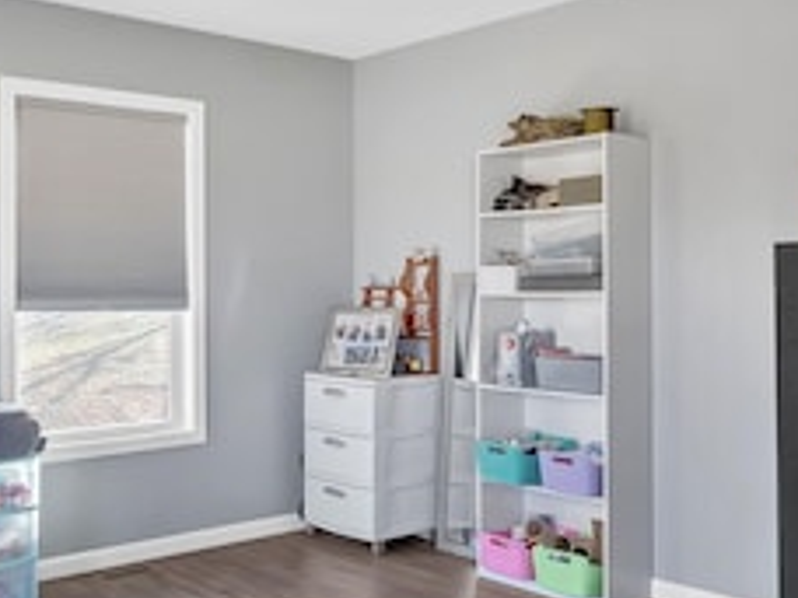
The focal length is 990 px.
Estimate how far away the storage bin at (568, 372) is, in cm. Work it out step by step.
Endpoints: (534, 368), (603, 375)
Actual size ~ 29.6 cm
Apparent size = sqrt((603 - 534)**2 + (375 - 368)**2) = 69 px
Depth = focal length * actual size / apparent size = 990 * 29.6 / 69 = 424.7 cm
